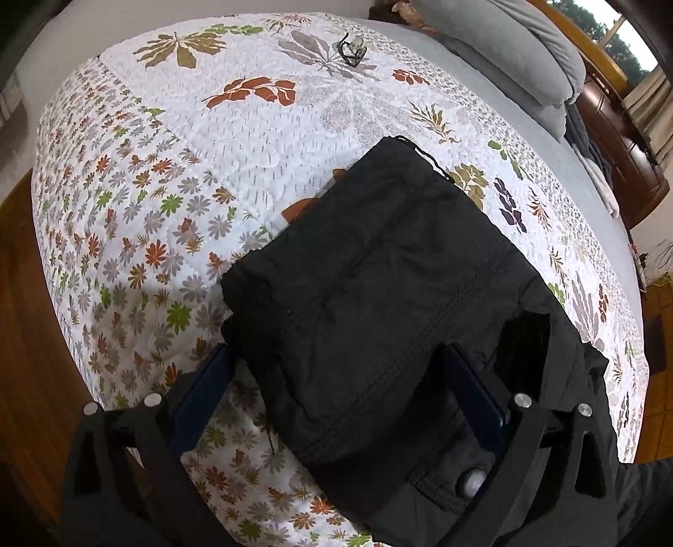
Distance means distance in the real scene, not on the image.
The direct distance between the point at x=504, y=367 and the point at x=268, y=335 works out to 12 cm.
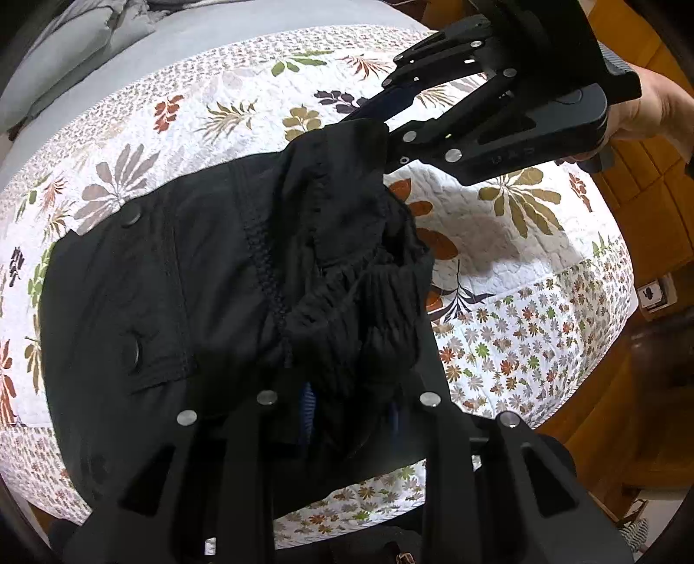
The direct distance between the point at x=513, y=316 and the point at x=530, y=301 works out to 3 cm.
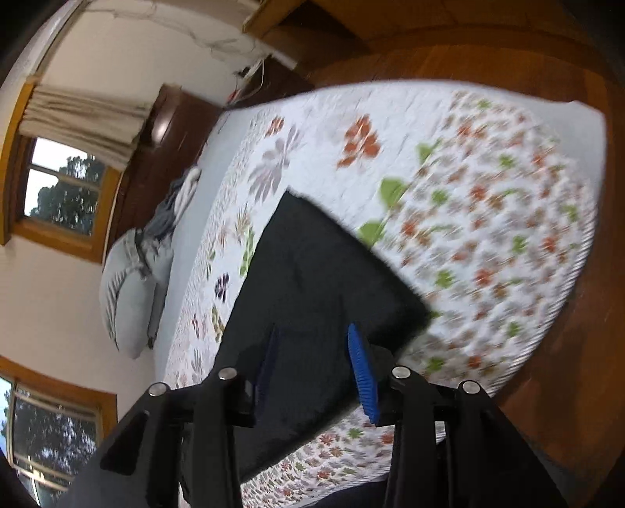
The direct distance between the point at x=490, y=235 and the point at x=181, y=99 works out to 213 cm.
